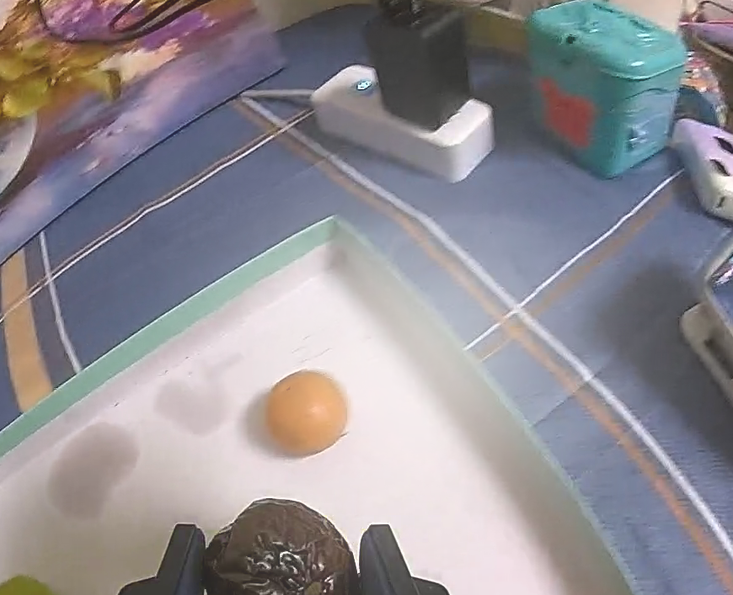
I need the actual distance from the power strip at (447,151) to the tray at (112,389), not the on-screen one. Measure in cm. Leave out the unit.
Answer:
22.2
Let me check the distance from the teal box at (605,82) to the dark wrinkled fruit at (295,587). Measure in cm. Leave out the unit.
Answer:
26.4
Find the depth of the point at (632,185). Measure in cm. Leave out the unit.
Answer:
27.4
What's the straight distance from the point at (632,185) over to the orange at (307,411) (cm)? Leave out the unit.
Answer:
22.9
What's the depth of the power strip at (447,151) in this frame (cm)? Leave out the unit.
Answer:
28.3
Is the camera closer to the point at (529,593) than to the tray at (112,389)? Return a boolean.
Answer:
true
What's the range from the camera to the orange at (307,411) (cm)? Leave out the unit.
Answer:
19.2
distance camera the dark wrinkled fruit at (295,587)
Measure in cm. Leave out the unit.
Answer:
9.2
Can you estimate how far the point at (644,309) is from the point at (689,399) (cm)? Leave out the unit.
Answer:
4.9
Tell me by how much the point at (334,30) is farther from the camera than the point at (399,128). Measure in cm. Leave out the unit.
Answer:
16.0
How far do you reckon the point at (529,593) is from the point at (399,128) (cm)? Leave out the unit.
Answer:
24.7
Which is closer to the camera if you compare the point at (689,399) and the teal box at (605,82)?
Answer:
point at (689,399)
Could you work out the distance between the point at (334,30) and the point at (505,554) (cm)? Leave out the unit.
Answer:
45.8
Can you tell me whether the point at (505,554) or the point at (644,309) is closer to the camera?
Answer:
point at (505,554)
